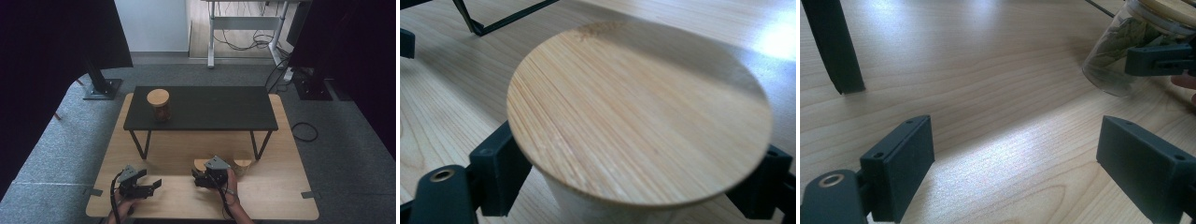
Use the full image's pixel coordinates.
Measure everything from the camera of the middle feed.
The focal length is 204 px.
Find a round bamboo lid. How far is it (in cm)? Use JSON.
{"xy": [638, 112], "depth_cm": 4.8}
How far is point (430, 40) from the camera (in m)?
0.24
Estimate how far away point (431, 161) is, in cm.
13.6
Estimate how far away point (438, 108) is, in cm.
16.8
